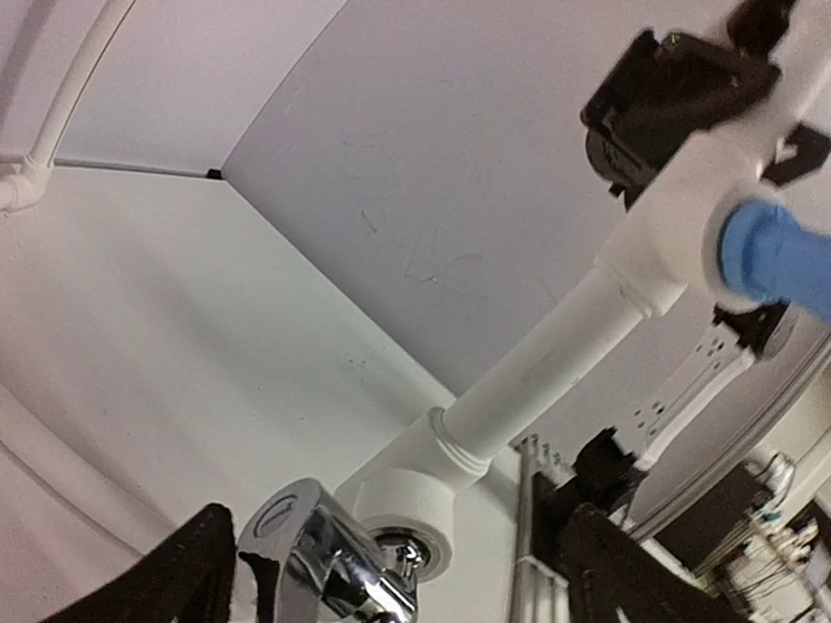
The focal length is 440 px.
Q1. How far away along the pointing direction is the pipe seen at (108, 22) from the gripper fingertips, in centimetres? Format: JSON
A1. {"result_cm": 27.1}

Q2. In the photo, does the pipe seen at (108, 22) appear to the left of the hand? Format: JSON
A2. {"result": true}

